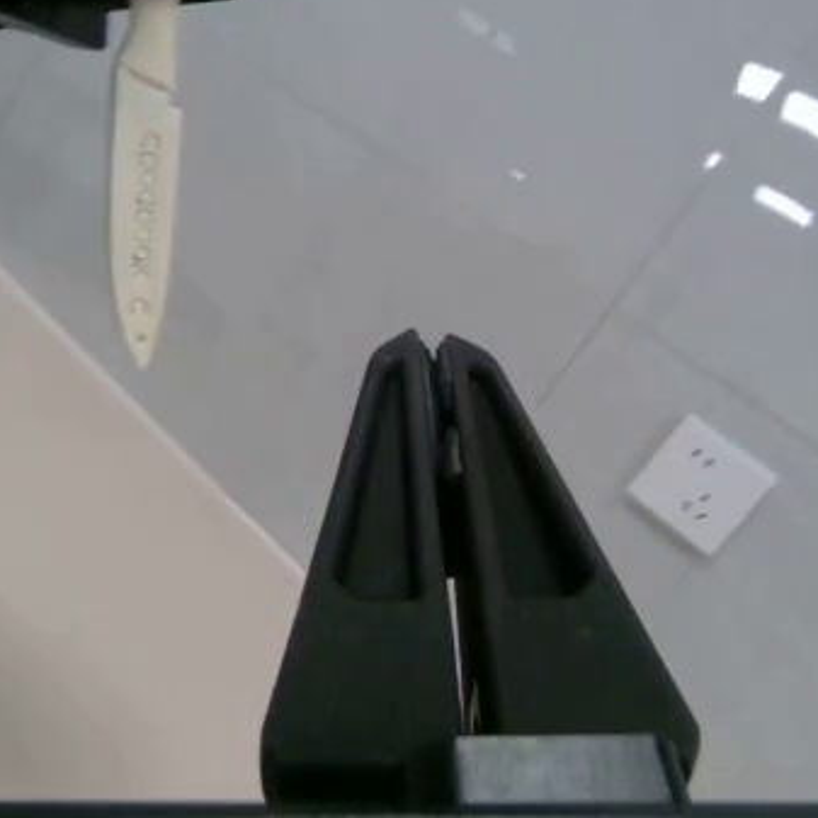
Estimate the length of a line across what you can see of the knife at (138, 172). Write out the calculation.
True size ≈ 2.5 cm
Edge pixels: (111, 172), (179, 174)
Size in pixels = √((179 − 111)² + (174 − 172)²) = 68 px
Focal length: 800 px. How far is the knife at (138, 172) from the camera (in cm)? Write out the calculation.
Depth = focal length × true size / size in pixels = 800 × 2.5 / 68 = 29.4 cm
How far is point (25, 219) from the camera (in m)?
1.053
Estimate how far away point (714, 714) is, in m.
0.611
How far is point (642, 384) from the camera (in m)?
0.642
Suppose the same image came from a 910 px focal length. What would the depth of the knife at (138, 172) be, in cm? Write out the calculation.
Depth = focal length × true size / size in pixels = 910 × 2.5 / 68 = 33.5 cm
